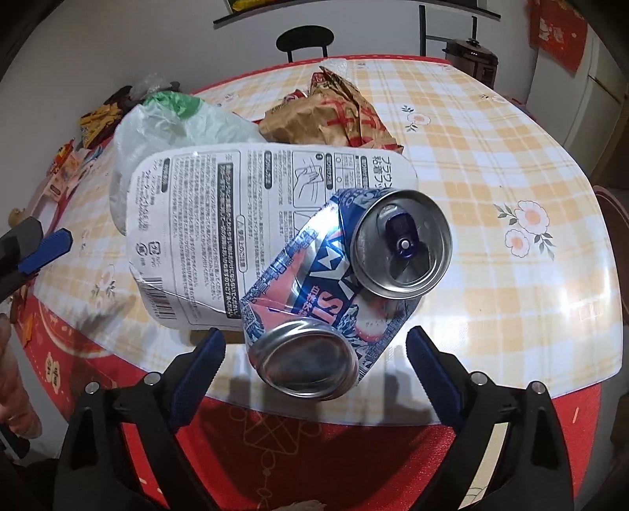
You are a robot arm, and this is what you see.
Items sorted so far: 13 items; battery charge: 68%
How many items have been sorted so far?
13 items
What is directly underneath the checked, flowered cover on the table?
A red cloth.
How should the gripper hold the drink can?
Grip it gently around its sides, since the thin metal is already bent and could crumple further.
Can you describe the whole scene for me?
A dented drink can is in front of the black and blue gripper, above a table with a pale checked, flowered cover. Behind it are a white package covered in printed text, a pale plastic bag and a crumpled brown wrapper. A black chair back and a dark pot-like container can be seen further back.
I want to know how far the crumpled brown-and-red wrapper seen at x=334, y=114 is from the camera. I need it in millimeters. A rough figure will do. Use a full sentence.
The depth of the crumpled brown-and-red wrapper seen at x=334, y=114 is 158 mm.
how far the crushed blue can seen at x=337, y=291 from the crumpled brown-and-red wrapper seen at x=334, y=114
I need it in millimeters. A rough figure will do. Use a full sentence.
The straight-line distance between the crushed blue can seen at x=337, y=291 and the crumpled brown-and-red wrapper seen at x=334, y=114 is 131 mm.
